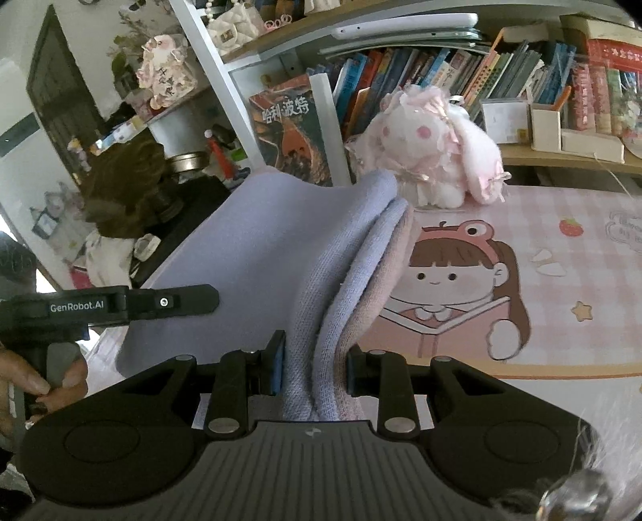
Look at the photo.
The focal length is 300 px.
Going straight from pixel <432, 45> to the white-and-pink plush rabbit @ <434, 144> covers 172 mm.
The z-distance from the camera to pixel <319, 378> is 109 mm.
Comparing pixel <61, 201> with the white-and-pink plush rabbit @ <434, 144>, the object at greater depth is pixel <61, 201>.
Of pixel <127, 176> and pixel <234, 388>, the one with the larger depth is pixel <127, 176>.
